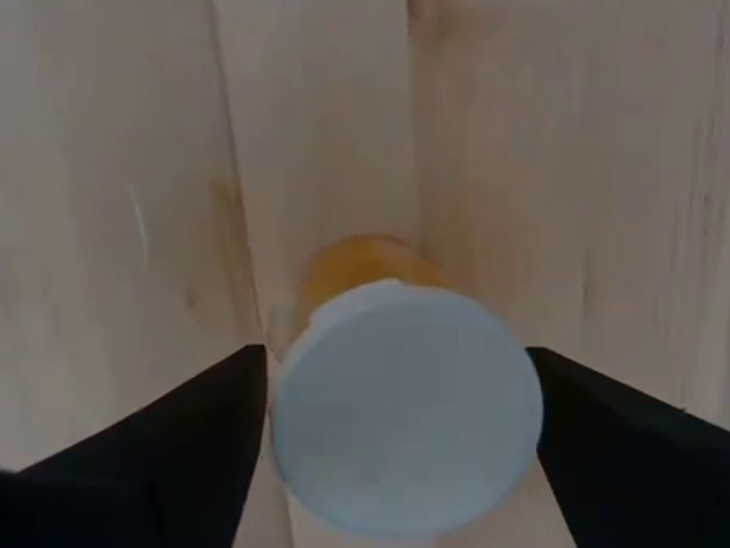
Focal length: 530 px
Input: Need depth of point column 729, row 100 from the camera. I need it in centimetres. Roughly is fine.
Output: roughly 15 centimetres
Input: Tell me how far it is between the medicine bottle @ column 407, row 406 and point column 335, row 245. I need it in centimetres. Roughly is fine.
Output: roughly 7 centimetres
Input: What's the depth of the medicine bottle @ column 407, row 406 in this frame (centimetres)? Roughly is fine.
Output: roughly 9 centimetres
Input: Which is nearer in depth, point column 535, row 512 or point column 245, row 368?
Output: point column 245, row 368
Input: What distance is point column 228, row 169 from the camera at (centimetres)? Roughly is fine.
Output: roughly 14 centimetres
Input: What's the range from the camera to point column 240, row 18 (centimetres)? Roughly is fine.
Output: roughly 13 centimetres
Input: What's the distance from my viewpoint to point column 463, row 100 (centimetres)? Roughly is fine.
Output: roughly 14 centimetres
